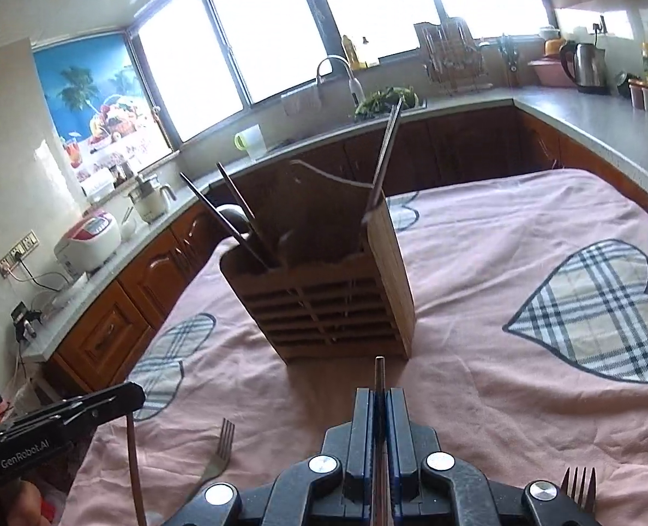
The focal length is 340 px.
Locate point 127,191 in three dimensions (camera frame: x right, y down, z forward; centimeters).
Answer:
(-117.1, -45.8, 171.8)

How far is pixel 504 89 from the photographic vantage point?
1.255m

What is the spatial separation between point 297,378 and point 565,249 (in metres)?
0.338

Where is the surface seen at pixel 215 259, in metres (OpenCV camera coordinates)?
(-0.239, -0.013, 0.714)

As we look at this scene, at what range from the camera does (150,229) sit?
1283 mm

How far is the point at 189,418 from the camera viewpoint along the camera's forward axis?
1.077ft

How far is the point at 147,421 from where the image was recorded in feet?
1.144

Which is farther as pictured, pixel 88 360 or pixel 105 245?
pixel 105 245

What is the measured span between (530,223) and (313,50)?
191.2 cm

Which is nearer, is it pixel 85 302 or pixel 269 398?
pixel 269 398

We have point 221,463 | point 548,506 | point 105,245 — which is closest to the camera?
point 548,506

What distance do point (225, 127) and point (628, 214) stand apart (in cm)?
215.3

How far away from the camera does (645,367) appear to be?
0.161 m

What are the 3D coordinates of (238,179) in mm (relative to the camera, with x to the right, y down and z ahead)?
(-413, -404, 1536)

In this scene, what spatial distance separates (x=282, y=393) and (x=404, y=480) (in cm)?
26.8

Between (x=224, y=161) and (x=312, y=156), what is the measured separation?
3.252ft

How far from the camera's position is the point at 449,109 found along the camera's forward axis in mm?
1128

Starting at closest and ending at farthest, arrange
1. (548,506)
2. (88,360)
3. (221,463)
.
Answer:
(548,506)
(221,463)
(88,360)

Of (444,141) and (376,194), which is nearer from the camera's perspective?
(376,194)

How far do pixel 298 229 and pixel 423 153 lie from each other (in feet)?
3.727

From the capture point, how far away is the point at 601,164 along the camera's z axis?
1.517 ft

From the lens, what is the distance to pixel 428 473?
0.066 m

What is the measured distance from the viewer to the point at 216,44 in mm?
1848
